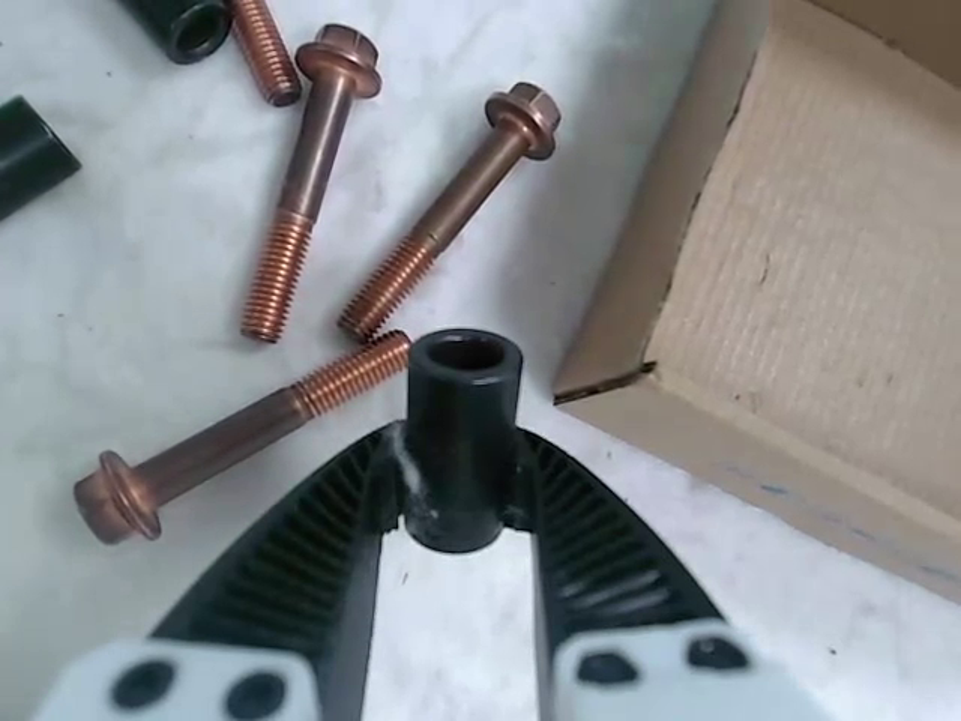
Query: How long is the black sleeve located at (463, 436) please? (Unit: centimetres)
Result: 4.3 centimetres
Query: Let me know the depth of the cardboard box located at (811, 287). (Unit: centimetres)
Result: 21.2 centimetres
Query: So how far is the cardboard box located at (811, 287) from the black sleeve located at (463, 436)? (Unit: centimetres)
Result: 14.5 centimetres
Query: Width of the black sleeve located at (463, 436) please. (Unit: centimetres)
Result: 2.2 centimetres
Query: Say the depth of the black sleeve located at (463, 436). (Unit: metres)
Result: 0.119 metres
